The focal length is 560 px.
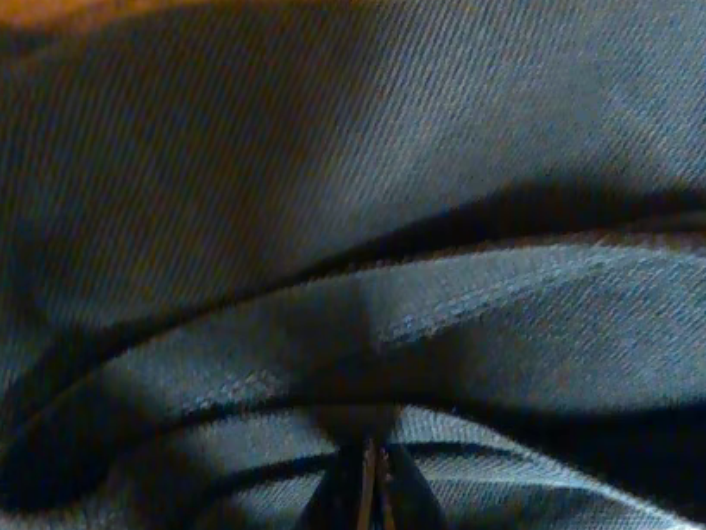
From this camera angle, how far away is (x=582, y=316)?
92mm

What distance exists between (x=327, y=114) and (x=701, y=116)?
0.059m

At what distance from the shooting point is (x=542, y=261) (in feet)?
0.277

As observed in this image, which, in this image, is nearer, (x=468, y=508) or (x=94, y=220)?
(x=94, y=220)

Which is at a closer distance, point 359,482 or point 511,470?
point 359,482

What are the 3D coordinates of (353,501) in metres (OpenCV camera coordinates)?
(0.000, 0.030, 0.070)

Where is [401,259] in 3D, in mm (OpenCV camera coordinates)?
(7, -1, 83)

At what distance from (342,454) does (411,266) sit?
0.030m

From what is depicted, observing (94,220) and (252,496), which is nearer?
(94,220)

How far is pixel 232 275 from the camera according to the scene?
3.17 inches

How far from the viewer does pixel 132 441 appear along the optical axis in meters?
0.088

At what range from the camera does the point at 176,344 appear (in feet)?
0.266

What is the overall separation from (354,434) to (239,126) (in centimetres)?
5.1

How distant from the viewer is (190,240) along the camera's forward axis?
0.257ft

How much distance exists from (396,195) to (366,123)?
0.44 inches

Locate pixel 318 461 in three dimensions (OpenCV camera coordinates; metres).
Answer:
(-0.006, 0.034, 0.096)

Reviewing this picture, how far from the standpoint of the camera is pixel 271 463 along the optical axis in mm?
95

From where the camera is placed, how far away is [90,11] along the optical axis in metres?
0.079

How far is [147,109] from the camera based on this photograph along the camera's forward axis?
0.074 meters

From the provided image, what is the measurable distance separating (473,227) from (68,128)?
57mm

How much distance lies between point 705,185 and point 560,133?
0.089ft
